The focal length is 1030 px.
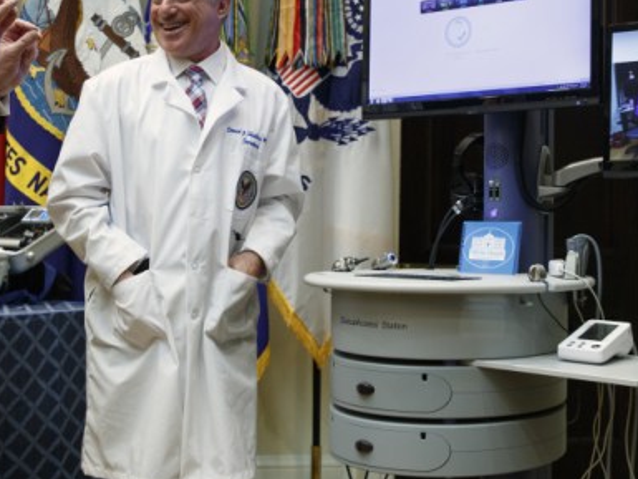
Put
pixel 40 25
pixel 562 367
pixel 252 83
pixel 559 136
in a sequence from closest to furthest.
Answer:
pixel 562 367
pixel 252 83
pixel 40 25
pixel 559 136

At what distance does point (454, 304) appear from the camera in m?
1.99

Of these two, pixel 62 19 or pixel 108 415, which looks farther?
pixel 62 19

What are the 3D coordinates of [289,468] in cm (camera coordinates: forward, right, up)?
(348, -10, -76)

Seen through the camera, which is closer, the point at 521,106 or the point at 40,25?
the point at 521,106

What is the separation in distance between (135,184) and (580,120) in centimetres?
216

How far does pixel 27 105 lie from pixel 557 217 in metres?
1.96

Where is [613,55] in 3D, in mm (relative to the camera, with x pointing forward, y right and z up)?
(2298, 659, 412)

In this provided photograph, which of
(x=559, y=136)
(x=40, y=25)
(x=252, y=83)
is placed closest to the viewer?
(x=252, y=83)

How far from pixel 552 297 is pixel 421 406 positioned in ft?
1.25

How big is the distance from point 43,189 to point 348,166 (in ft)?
3.11

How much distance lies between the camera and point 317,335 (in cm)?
320

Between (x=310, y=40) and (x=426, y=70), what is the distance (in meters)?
0.93

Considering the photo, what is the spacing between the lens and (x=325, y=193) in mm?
3311

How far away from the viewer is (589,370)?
72.9 inches

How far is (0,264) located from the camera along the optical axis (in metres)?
2.30

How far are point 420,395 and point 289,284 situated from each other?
4.10 feet

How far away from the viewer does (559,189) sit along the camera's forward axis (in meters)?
2.30

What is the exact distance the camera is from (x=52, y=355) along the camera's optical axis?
2317 millimetres

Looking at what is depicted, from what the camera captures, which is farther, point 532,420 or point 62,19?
point 62,19

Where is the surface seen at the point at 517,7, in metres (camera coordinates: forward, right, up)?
(2.17, 0.42, 0.49)

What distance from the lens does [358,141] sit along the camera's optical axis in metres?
3.27

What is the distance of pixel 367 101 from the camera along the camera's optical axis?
7.87 ft
